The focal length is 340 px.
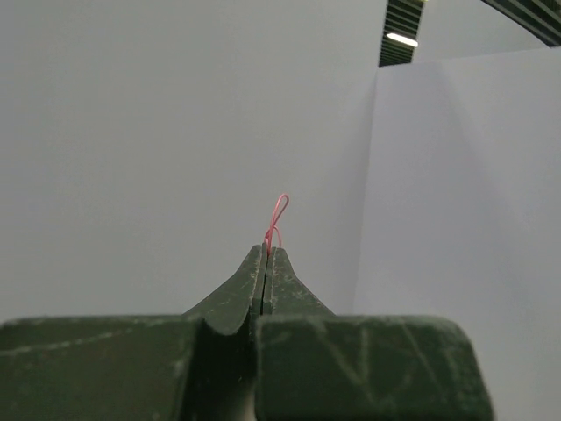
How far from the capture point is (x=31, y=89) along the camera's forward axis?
48.0cm

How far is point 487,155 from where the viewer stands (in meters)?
0.770

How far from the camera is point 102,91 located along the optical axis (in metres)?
0.529

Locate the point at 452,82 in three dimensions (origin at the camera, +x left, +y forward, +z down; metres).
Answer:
(-0.405, 0.811, -0.318)

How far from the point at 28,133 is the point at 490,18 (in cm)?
129.3

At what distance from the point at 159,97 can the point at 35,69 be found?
17.2 centimetres

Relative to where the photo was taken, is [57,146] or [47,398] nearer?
[47,398]

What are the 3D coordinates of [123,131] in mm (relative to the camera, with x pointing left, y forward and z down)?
(268, 570, -141)

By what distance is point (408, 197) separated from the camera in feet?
3.099

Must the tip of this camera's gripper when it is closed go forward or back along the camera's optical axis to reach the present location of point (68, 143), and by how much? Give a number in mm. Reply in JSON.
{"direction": "forward", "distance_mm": 382}

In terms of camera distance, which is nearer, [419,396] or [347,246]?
[419,396]

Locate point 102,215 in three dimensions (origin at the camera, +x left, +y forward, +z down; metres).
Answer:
(0.320, 0.606, 0.000)

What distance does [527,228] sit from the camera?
727mm

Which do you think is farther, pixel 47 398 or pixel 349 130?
pixel 349 130

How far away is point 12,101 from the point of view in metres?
0.474

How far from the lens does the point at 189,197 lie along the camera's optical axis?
2.257ft

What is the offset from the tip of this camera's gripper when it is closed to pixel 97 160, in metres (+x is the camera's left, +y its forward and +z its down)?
(0.303, 0.417, -0.108)

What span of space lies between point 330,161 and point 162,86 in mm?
452

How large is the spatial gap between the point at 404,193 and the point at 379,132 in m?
0.188

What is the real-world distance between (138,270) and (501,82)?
859 millimetres

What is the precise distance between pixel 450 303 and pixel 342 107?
576 millimetres

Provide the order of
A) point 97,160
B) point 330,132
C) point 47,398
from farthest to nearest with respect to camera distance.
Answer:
1. point 330,132
2. point 97,160
3. point 47,398

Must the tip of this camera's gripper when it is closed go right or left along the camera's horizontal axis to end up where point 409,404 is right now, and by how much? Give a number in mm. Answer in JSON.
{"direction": "right", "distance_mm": 17}

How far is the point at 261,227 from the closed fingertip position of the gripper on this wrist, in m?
0.672

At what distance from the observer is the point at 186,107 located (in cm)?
61.5

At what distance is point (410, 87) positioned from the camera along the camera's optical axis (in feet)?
2.934

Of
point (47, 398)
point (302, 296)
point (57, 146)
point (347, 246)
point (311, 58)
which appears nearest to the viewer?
point (47, 398)
